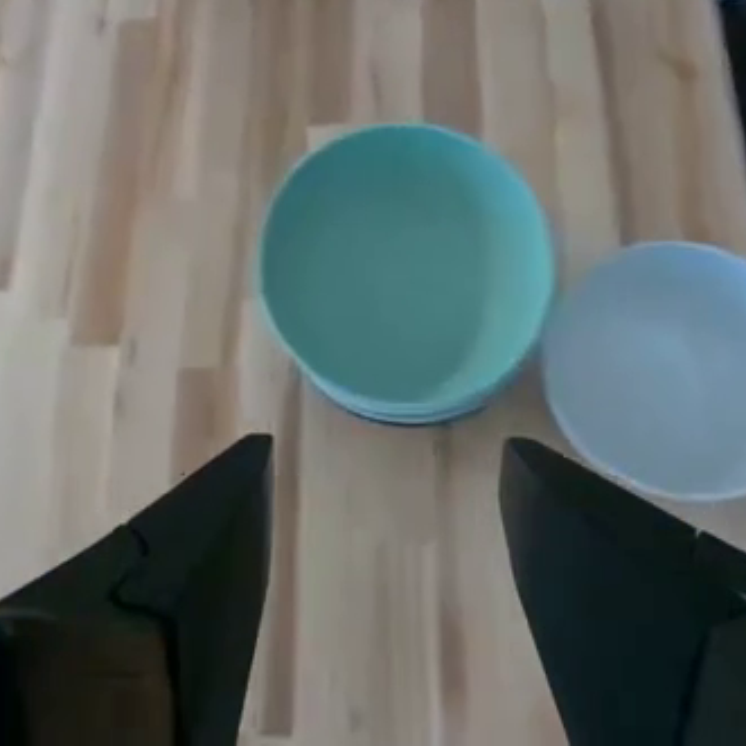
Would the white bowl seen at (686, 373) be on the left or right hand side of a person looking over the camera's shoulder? right
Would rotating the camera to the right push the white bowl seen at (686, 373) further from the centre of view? no
